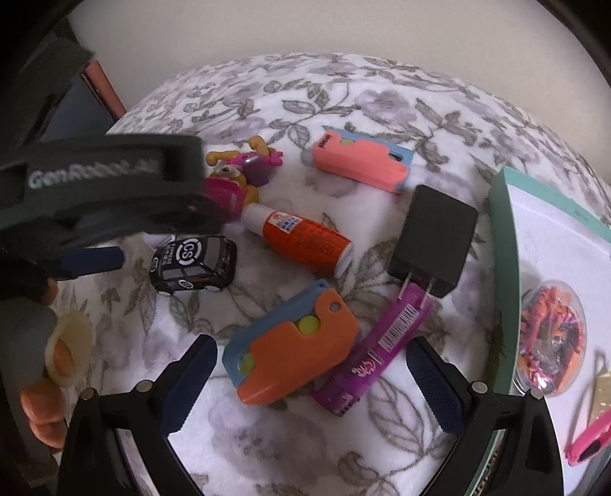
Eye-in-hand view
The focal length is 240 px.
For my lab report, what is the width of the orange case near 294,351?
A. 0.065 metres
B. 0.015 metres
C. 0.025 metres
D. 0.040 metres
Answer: D.
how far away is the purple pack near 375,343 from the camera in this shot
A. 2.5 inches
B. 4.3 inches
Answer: B.
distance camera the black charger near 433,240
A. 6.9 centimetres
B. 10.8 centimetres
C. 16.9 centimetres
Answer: B.
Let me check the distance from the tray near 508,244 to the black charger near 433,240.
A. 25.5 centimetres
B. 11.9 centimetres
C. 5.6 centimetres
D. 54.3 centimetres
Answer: C.
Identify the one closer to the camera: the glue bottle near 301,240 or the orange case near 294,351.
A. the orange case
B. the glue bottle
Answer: A.
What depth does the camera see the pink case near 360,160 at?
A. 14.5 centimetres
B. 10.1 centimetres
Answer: A.
